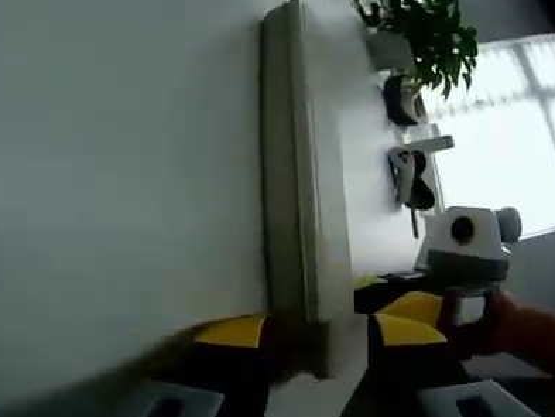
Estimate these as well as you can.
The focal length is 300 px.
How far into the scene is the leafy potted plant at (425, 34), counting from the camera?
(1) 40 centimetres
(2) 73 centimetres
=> 2
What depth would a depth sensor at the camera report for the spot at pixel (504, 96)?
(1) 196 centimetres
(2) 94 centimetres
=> 1
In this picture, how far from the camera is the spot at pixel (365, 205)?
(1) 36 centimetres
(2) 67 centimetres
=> 1
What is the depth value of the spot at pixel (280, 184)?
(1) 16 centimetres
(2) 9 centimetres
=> 1
